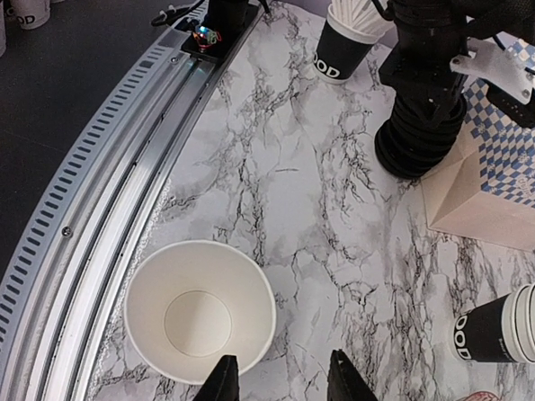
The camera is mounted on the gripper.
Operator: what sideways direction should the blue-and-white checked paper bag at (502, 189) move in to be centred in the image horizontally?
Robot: left
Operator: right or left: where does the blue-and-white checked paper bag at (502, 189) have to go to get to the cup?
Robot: left
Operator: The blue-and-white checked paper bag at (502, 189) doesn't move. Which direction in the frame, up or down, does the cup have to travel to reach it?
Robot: down
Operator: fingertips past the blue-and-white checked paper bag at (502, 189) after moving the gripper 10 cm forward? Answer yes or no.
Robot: No
